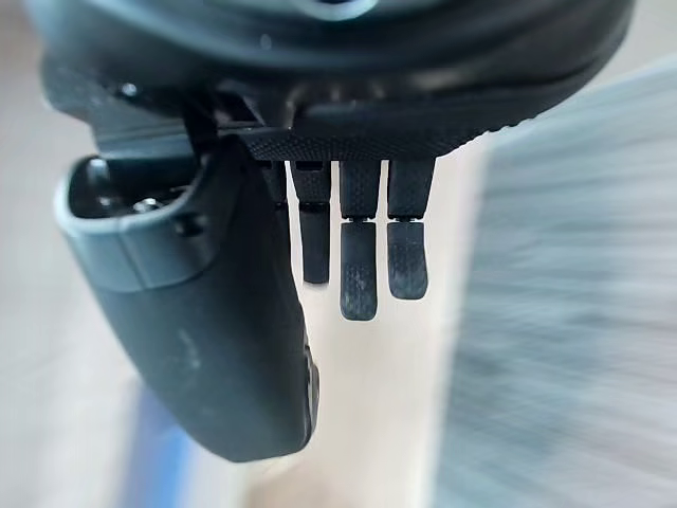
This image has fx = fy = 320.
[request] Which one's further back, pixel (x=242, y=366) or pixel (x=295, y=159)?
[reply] pixel (x=295, y=159)
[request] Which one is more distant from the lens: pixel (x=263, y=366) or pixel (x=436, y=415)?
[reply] pixel (x=436, y=415)
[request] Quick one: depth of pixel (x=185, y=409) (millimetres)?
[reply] 64 mm
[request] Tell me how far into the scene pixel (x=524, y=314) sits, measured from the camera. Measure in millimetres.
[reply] 569 mm
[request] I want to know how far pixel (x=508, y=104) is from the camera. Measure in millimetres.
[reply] 56 mm
